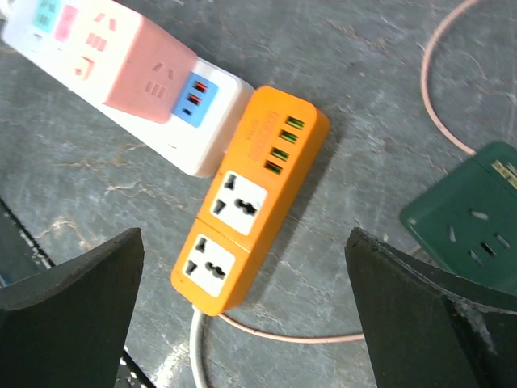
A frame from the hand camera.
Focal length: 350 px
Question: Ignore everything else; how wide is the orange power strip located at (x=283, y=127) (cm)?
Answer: Roughly 5.5 cm.

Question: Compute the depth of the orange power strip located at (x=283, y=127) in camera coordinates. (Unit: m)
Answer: The camera is 0.223 m from the orange power strip located at (x=283, y=127).

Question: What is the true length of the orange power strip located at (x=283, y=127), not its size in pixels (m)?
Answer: close to 0.158 m

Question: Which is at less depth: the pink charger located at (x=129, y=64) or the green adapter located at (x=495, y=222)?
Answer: Going with the green adapter.

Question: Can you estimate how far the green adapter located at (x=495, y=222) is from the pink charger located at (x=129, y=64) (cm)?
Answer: I'd say 21.2 cm.

